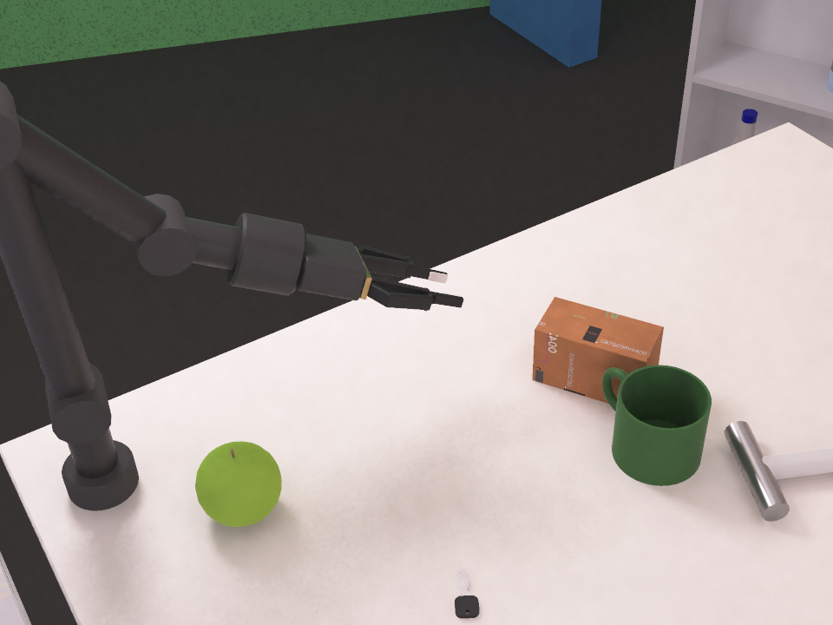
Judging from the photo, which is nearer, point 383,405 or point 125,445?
point 125,445

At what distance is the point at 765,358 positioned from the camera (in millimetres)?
1306

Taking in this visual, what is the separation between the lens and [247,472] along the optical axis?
110.7cm

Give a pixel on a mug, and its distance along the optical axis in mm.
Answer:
(662, 408), 1223 mm

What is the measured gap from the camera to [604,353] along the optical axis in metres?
1.218

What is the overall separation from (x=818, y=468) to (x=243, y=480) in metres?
0.565

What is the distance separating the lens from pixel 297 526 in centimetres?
114.8

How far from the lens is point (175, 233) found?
107.3 centimetres

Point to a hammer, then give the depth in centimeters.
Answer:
(772, 469), 115.6 centimeters

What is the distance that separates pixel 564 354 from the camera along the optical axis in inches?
49.01

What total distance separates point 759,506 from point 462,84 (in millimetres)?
2612

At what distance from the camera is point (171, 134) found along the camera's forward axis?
3.417 m

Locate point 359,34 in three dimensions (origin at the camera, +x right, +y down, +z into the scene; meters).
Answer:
(-0.187, -0.915, 3.848)

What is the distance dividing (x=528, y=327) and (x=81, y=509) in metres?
0.532

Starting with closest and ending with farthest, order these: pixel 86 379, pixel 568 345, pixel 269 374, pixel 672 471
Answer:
pixel 86 379 → pixel 672 471 → pixel 568 345 → pixel 269 374

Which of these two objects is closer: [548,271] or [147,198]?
[147,198]

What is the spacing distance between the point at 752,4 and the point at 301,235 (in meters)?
1.575

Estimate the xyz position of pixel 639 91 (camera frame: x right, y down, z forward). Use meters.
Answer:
(0.669, -0.664, 3.516)

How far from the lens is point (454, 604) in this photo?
107.4 centimetres
